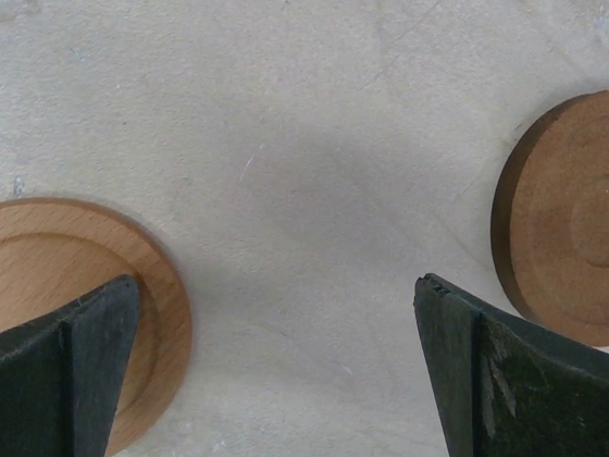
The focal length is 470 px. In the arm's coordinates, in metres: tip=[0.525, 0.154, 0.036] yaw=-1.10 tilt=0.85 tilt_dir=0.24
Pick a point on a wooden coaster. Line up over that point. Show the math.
Wooden coaster: pixel (603, 189)
Spot straight below the gripper: (260, 273)
Gap right in the picture ≈ 0.148 m
Gap up in the picture ≈ 0.030 m
Picture right, in the arm's axes = (cos(yaw), sin(yaw)) = (cos(-1.10), sin(-1.10)) = (0.454, -0.891)
Picture up, in the arm's axes = (-sin(yaw), cos(yaw)) = (0.891, 0.454)
Move = gap right · picture right + gap up · picture up = 0.148 · (0.454, -0.891) + 0.030 · (0.891, 0.454) = (0.094, -0.118) m
New position = tip + move = (0.525, 0.154) + (0.094, -0.118) = (0.619, 0.036) m
Distance to move = √(0.094² + (-0.118)²) = 0.151 m
Lined up before the move (within 0.02 m)? 0.151 ≥ 0.02, so no
